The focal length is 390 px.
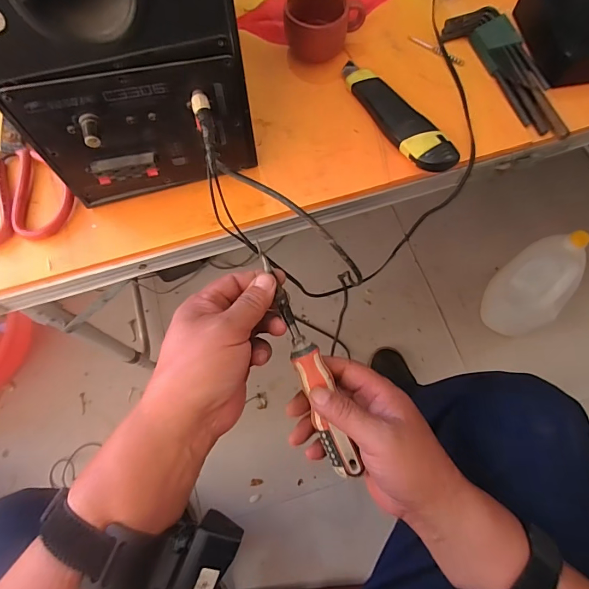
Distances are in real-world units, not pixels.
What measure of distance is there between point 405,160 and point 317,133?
9.4 cm

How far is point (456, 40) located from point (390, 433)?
1.390 ft

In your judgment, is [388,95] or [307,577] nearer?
[388,95]

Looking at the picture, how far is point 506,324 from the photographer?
0.828 metres

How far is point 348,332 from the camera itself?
88.8 cm

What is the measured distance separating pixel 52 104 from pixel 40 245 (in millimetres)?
143

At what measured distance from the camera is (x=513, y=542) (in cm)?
26.0

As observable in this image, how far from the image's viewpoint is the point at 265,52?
17.12 inches

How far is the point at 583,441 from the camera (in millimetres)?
337

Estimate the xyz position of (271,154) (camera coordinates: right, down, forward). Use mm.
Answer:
(-23, -139, 393)

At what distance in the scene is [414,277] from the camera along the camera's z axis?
36.03 inches

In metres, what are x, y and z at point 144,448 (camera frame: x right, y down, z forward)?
(-0.092, 0.095, 0.243)

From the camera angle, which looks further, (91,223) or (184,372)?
(91,223)

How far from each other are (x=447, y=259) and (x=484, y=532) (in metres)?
0.759

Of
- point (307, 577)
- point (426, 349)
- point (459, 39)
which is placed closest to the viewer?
point (459, 39)

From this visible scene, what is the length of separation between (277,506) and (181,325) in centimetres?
61.9

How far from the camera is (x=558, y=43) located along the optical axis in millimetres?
401

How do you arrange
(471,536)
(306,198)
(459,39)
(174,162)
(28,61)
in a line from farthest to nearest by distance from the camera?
(459,39) → (306,198) → (174,162) → (471,536) → (28,61)

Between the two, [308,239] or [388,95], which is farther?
[308,239]

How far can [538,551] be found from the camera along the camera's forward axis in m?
0.263

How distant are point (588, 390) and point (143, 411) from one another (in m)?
0.918

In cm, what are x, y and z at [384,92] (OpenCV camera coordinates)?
(9.0, -20.3, 39.7)

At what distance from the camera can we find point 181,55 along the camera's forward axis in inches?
10.25
